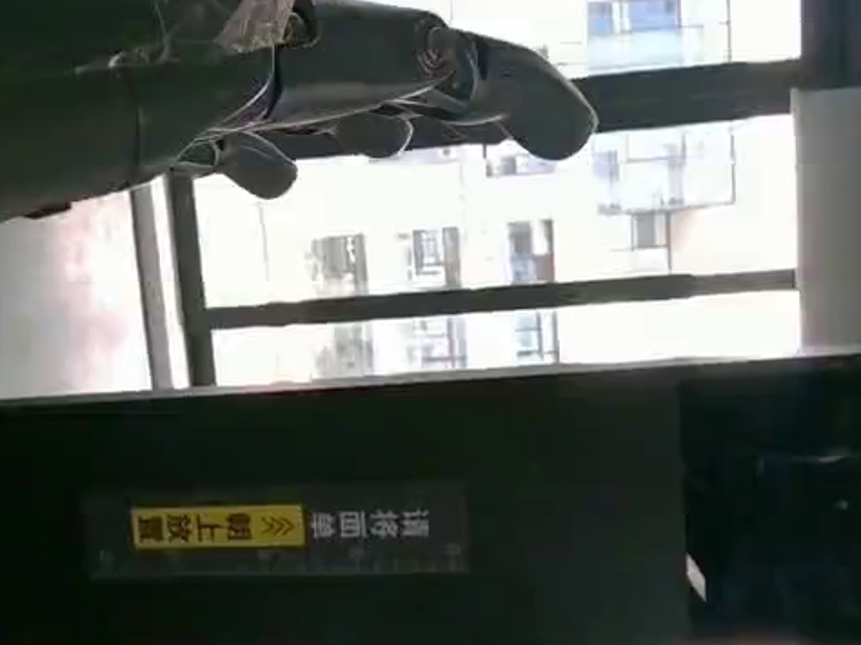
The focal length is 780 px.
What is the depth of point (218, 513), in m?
0.396
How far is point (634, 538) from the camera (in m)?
0.370
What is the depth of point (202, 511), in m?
0.397
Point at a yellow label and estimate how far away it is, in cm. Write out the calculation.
Location: (168, 525)
Opposite edges: (131, 528), (304, 525)
Apparent size = √((304 − 131)² + (528 − 525)²) = 173 px
Real size ≈ 9.1 cm
Distance = focal length × real size ÷ apparent size = 780 × 9.1 ÷ 173 = 41.0 cm
